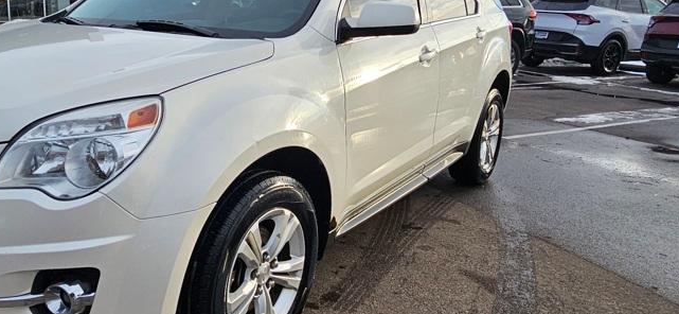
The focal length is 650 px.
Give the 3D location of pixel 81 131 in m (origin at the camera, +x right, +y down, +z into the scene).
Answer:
(-0.80, -0.08, 1.94)

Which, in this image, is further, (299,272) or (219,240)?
(299,272)

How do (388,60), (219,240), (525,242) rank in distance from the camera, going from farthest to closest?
(525,242)
(388,60)
(219,240)

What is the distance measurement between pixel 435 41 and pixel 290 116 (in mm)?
1715

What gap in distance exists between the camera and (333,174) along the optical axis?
2908 mm

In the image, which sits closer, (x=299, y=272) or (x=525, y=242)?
(x=299, y=272)

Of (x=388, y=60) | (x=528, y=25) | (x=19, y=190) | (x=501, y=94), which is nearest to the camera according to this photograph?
(x=19, y=190)

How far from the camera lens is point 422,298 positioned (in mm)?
3359

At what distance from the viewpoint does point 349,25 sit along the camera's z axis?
2.97 meters

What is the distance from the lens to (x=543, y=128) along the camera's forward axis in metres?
8.34

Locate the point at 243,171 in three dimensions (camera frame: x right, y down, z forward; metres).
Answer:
(-0.35, 0.05, 2.32)

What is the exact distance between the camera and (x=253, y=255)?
8.24 ft

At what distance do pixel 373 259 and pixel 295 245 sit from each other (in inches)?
43.9

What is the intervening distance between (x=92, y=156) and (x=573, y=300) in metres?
2.59

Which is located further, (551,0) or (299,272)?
(551,0)

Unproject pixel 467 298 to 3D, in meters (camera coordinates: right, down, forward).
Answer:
(0.64, 0.71, 3.40)

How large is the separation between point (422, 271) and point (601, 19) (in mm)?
12326

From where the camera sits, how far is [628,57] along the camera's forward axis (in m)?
16.6

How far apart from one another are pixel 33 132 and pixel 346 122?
4.75 ft

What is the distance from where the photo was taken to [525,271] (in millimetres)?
3817

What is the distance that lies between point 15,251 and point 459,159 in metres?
3.67

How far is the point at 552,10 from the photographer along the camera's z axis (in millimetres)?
14724

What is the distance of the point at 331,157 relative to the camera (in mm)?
2861
